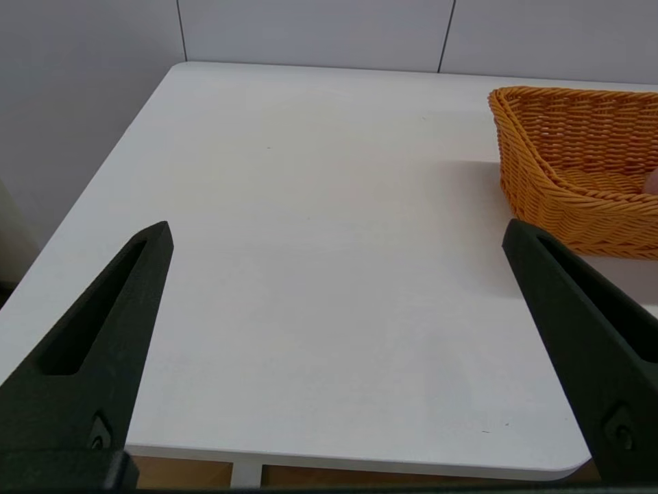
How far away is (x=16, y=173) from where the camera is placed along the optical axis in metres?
0.816

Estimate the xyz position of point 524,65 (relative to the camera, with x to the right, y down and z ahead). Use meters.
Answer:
(0.299, -0.279, 0.693)

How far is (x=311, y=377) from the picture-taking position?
30.3 cm

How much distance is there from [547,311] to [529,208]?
0.320m

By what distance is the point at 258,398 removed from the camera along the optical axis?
28.9 centimetres

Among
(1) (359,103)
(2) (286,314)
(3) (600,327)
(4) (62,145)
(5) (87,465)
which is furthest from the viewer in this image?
(4) (62,145)

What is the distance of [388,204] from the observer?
45.1 centimetres

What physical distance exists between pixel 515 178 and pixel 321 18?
388 mm

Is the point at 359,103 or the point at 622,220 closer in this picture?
the point at 622,220

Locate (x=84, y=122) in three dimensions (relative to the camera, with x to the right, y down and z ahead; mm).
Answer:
(-420, -214, 742)

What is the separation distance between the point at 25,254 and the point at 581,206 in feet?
4.065

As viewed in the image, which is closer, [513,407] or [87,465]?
[87,465]

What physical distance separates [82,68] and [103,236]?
1.430 ft

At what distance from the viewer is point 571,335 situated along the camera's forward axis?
0.095 m

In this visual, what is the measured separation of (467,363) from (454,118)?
38.3 cm

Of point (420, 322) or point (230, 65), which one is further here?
point (230, 65)

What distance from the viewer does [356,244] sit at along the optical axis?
1.325 feet

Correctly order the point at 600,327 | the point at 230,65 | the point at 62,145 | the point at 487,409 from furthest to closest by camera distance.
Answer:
1. the point at 62,145
2. the point at 230,65
3. the point at 487,409
4. the point at 600,327

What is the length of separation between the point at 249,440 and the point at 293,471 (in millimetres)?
42

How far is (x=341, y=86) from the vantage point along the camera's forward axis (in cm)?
64.0

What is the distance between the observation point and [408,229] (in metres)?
0.425

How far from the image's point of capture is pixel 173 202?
42.6 cm

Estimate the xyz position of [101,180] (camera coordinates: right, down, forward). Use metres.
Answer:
(-0.233, -0.068, 0.443)
